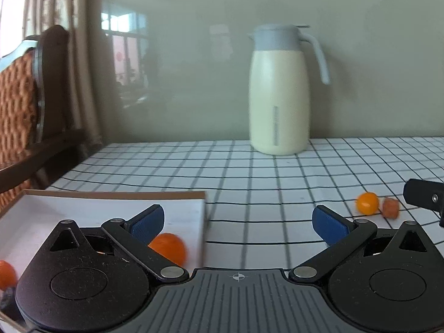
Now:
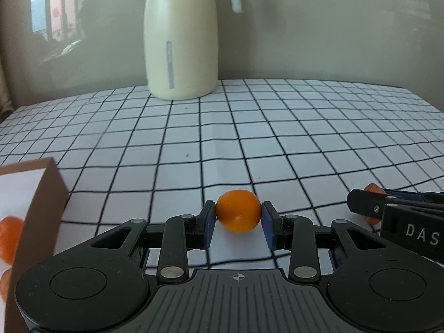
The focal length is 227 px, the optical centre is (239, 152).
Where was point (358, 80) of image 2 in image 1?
[415, 134]
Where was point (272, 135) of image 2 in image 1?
[359, 184]
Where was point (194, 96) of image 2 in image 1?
[292, 152]
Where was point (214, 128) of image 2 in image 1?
[317, 179]
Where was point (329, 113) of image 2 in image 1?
[397, 166]
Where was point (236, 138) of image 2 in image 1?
[334, 186]
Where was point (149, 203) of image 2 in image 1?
[283, 229]
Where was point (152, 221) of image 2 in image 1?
[288, 241]
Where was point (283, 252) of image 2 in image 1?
hidden
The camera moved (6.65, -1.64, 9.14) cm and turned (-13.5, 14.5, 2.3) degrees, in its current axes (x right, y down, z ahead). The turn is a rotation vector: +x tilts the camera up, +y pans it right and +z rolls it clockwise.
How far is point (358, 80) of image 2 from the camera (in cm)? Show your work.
Same point in image 1: (415, 134)
Lens distortion: too large to triangulate
Depth ≈ 53.9 cm
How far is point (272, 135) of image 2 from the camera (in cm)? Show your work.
Same point in image 1: (359, 184)
Lens distortion: too large to triangulate
Depth ≈ 28.6 cm
